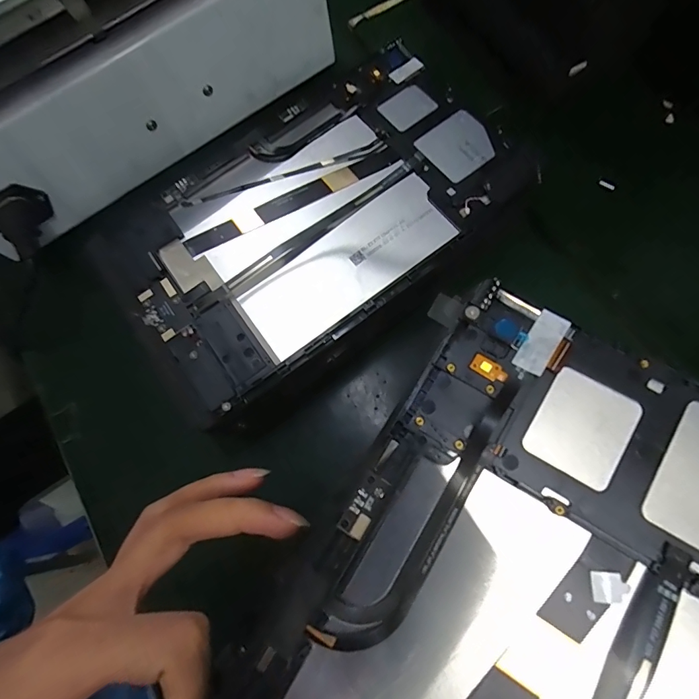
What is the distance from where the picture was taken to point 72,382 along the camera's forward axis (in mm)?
299

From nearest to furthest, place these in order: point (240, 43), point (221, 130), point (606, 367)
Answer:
point (606, 367) < point (240, 43) < point (221, 130)

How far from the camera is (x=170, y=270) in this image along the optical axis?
0.256m

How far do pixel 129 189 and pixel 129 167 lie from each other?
20 millimetres

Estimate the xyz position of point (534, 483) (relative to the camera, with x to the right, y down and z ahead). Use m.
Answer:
(0.058, 0.042, 0.133)

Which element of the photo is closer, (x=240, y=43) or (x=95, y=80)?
(x=95, y=80)

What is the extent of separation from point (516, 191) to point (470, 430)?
0.554 feet

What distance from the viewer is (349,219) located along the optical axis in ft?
0.849

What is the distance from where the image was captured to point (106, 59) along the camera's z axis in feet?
0.849

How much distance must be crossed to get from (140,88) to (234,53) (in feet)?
0.231

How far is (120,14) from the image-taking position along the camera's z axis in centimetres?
24.6

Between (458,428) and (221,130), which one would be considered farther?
(221,130)

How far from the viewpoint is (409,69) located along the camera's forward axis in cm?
28.4

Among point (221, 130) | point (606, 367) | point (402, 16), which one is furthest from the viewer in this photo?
point (402, 16)

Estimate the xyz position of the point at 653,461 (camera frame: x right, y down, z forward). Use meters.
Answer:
(0.094, 0.035, 0.131)

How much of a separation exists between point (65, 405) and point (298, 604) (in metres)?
0.252

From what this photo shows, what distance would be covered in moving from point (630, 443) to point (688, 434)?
17 mm

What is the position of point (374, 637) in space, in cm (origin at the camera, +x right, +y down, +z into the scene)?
(0.7, 8.7, 12.7)

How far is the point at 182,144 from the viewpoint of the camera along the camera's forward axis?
0.327 m

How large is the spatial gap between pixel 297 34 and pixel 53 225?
9.19 inches

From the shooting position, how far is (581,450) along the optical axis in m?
0.135

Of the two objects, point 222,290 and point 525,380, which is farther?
point 222,290

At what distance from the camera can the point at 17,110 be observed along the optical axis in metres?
0.251
